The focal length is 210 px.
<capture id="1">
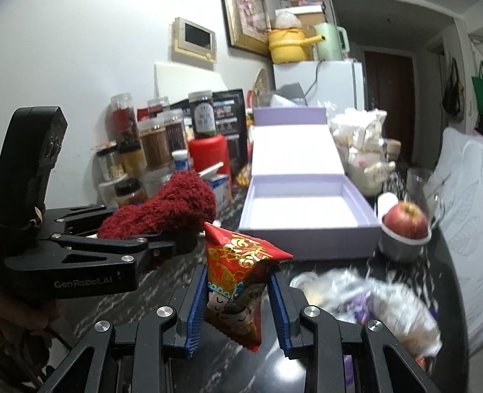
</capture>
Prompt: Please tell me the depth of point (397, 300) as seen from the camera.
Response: From the viewpoint of this photo, point (397, 300) is 14.1cm away.

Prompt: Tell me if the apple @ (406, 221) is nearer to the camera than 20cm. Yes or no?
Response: No

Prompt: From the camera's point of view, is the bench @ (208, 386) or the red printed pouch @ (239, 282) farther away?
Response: As for the red printed pouch @ (239, 282) and the bench @ (208, 386), the farther away is the bench.

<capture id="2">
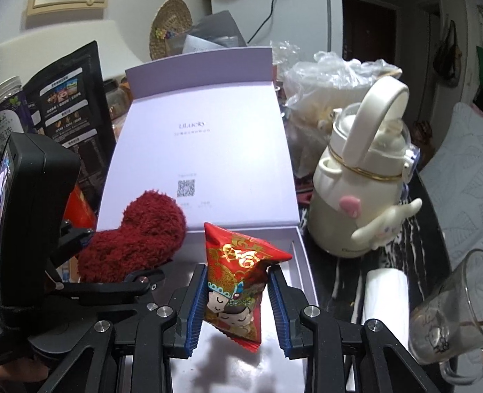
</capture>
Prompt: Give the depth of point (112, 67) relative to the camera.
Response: The camera sees point (112, 67) at a depth of 36.2cm.

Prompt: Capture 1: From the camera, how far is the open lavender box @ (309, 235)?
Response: Looking through the camera, the open lavender box @ (309, 235) is about 29.4cm away.

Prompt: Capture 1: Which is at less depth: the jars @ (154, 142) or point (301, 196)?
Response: Of the jars @ (154, 142) and point (301, 196), the camera is closer to the jars @ (154, 142).

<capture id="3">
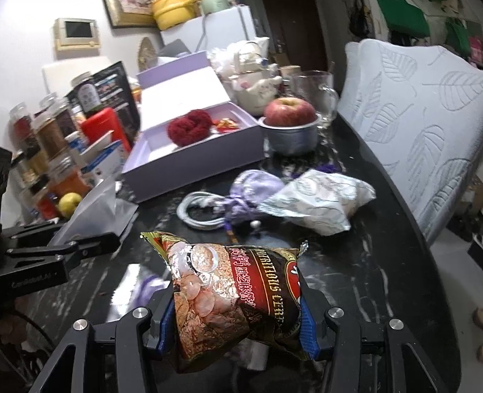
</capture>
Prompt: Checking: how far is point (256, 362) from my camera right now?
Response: The distance from the camera to point (256, 362) is 11.1cm.

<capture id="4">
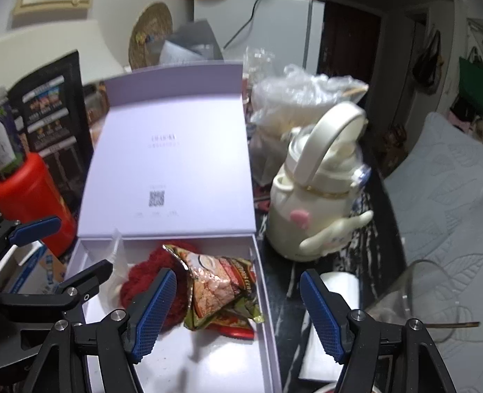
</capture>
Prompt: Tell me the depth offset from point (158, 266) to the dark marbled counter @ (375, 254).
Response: Relative to the camera, the dark marbled counter @ (375, 254) is deeper than point (158, 266) by 8.9cm.

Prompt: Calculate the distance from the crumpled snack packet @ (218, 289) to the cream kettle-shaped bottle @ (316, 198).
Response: The segment joining the crumpled snack packet @ (218, 289) and the cream kettle-shaped bottle @ (316, 198) has a length of 12.0cm.

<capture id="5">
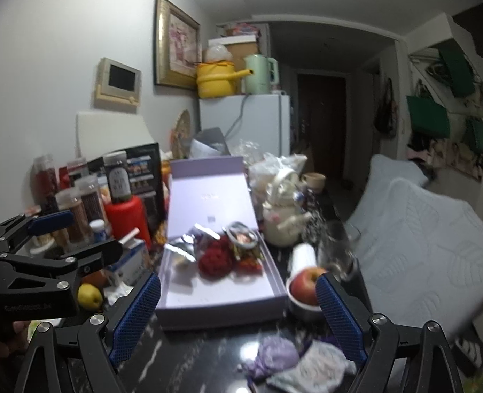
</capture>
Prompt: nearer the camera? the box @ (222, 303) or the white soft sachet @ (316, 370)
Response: Weighing the box @ (222, 303) against the white soft sachet @ (316, 370) for camera distance, the nearer is the white soft sachet.

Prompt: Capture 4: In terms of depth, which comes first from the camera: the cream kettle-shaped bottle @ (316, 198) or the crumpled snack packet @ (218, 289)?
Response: In the comparison between the cream kettle-shaped bottle @ (316, 198) and the crumpled snack packet @ (218, 289), the closer to the camera is the crumpled snack packet.

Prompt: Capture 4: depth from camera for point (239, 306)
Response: The estimated depth of point (239, 306) from the camera is 17.1cm.

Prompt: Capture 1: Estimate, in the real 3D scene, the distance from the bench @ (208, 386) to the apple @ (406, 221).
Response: The 3D distance between the bench @ (208, 386) and the apple @ (406, 221) comes to 32.4cm.

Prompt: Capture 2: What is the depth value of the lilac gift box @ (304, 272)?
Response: The range from the camera to the lilac gift box @ (304, 272) is 17.3cm.

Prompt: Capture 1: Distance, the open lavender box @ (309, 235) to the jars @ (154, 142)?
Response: The open lavender box @ (309, 235) and the jars @ (154, 142) sit about 32.9cm from each other.

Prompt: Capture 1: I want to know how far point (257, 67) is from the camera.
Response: From where the picture was taken, point (257, 67) is about 108.5cm away.

